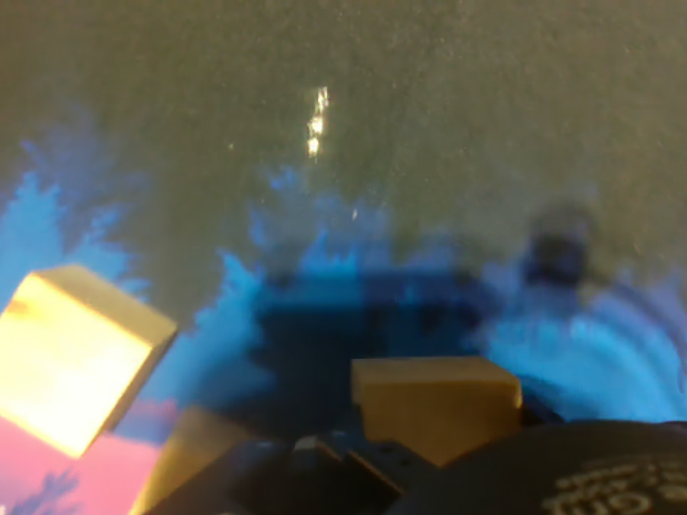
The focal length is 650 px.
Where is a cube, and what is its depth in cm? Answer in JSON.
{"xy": [75, 345], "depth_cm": 23.0}
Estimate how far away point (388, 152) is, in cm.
27.4
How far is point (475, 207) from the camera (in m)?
0.278
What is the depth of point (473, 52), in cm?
27.0
